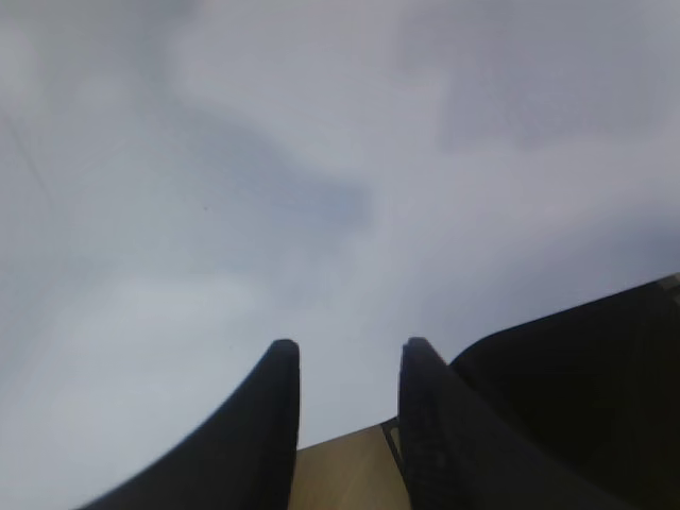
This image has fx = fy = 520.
Prompt: what's the gap in depth from the point at [663, 40] to the point at [54, 381]
A) 0.7 in
B) 0.2 in
C) 1.4 in
D) 0.4 in
Response: C

Prompt: what's the gap in depth from the point at [440, 421] to the point at [539, 268]
A) 2.9 in
B) 5.6 in
Response: B

Prompt: What's the distance from my viewpoint to the point at [226, 370]?
A) 16.0 in
B) 5.6 in
C) 9.5 in
Response: C

Prompt: From the camera, how far is the point at [466, 28]?
A) 32.1 in
B) 63.6 in
C) 16.3 in
D) 8.2 in
Response: D

Prompt: Work out how far the point at [466, 28] is from the point at [226, 370].
A) 11.2 in
B) 17.9 in
C) 28.4 in
D) 7.1 in
Response: D

